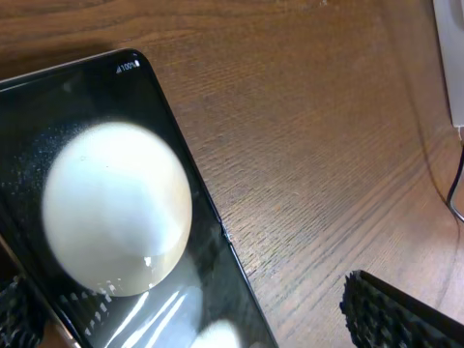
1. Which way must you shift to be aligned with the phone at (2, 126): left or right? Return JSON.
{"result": "left"}
